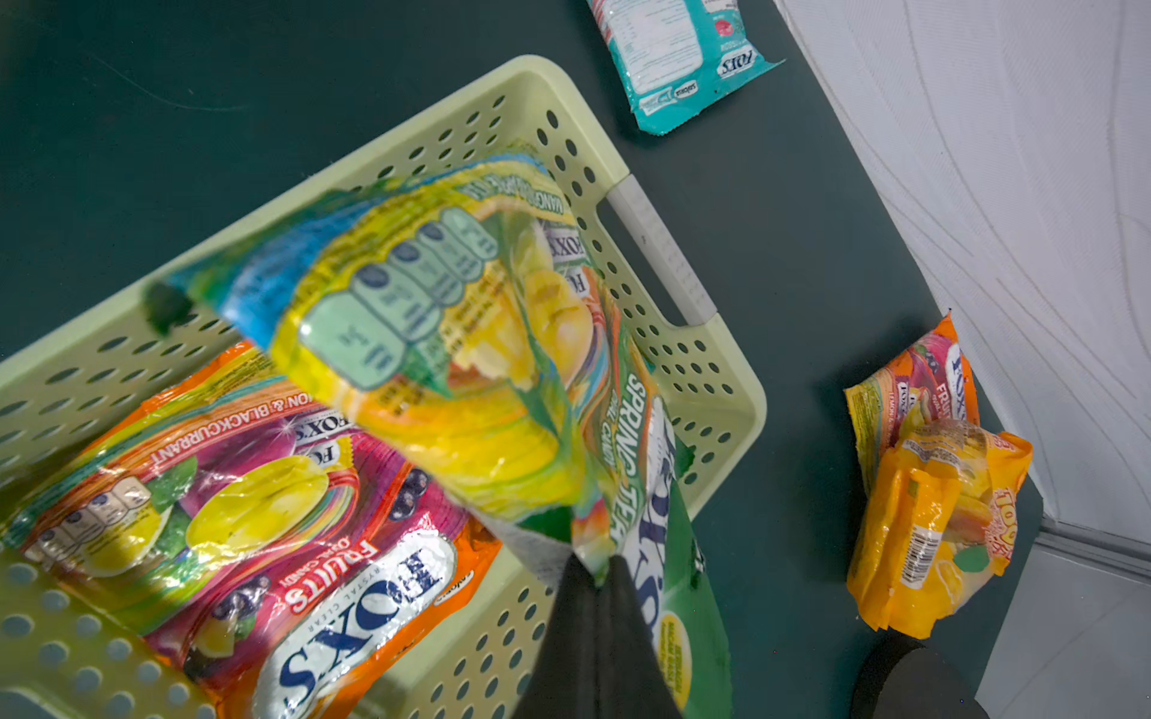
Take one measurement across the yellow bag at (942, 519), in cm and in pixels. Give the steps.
Physical size ≈ 17.2 cm
Endpoints: (910, 635), (969, 423)
Size in the image = √((969 − 910)² + (635 − 423)²) = 220 px
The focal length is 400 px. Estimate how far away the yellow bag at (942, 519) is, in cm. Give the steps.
Distance = focal length × physical size / size in the image = 400 × 17.2 / 220 = 31.3 cm
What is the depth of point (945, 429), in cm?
34.3
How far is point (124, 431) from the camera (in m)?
0.17
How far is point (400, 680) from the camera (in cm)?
22.6
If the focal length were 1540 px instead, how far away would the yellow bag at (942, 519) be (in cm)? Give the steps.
Distance = focal length × physical size / size in the image = 1540 × 17.2 / 220 = 120.4 cm
